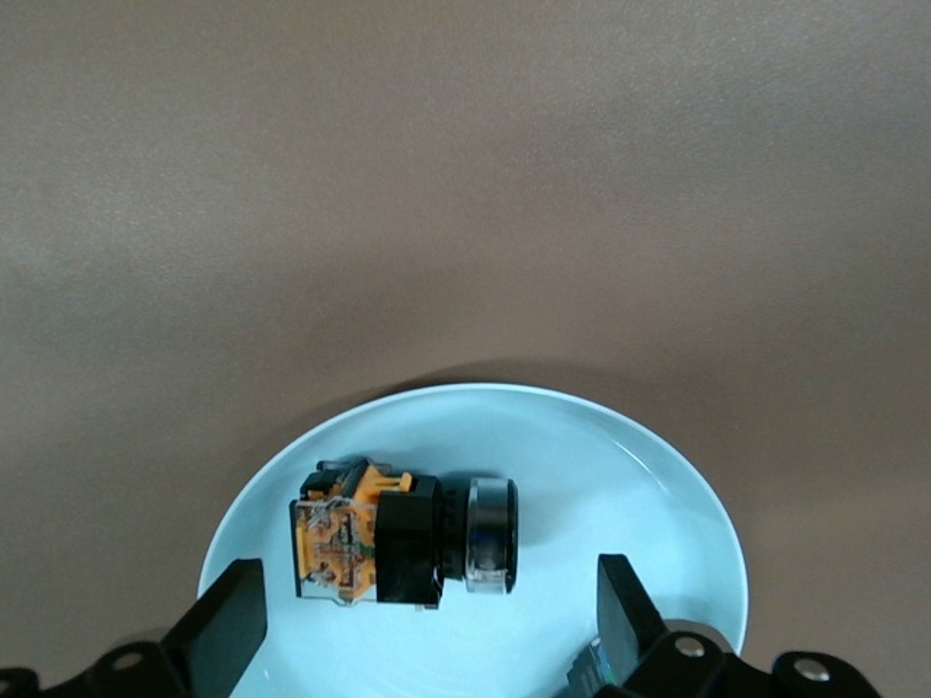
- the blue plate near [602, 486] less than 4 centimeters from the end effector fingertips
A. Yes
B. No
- B.
